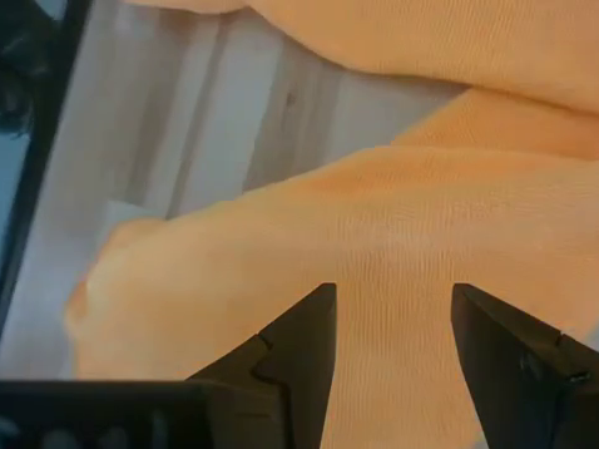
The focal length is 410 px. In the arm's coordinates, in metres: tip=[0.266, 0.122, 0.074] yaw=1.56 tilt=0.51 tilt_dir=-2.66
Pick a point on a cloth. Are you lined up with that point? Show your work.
Cloth: at (518, 200)
Going straight down, the gripper lands at: (421, 285)
Offset right in the image ≈ 0.038 m
Offset up in the image ≈ 0.032 m
Image right, in the arm's axes = (cos(yaw), sin(yaw)) = (cos(1.56), sin(1.56)) = (0.011, 1.000)
Image up, in the arm's axes = (-sin(yaw), cos(yaw)) = (-1.000, 0.011)
Move = offset right × image right + offset up × image up = 0.038 × (0.011, 1.000) + 0.032 × (-1.000, 0.011) = (-0.032, 0.038) m
Goal = tip + move = (0.266, 0.122) + (-0.032, 0.038) = (0.234, 0.160) m
Distance to move = √((-0.032)² + 0.038²) = 0.050 m
Lined up (within 0.02 m)? 0.050 ≥ 0.02, so no
